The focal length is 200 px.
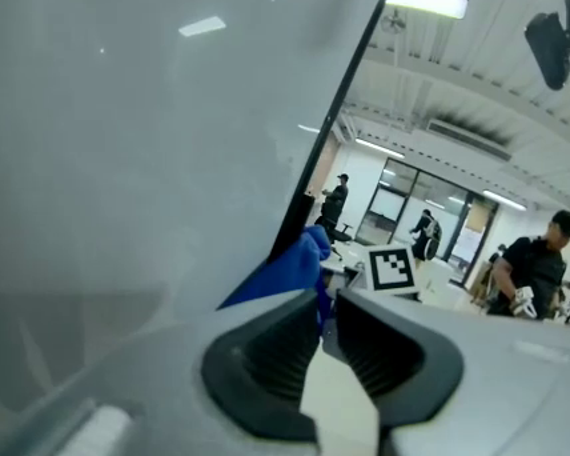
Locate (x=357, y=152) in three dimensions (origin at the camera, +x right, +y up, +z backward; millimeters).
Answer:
(1508, 1570, -3893)

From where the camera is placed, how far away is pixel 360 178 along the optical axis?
403.1cm

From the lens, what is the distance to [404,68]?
1501mm

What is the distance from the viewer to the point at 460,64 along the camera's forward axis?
1131 millimetres

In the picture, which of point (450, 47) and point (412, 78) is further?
point (412, 78)

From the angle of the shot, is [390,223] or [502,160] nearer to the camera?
[502,160]

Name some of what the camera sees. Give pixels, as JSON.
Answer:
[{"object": "cloth", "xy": [281, 272]}]

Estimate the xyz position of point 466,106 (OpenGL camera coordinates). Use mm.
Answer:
(2188, 1437, -1603)

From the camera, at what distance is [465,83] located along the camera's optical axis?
1.226 m

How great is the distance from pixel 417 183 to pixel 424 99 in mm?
2117

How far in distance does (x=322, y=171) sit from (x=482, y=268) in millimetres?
4273

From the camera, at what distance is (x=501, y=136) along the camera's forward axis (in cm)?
162.6

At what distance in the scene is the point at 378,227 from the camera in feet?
13.867

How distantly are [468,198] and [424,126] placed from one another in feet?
7.078

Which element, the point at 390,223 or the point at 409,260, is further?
the point at 390,223

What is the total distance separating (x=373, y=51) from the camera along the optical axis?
5.303ft

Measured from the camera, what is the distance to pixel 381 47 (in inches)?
60.47

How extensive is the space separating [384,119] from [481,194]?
9.103ft
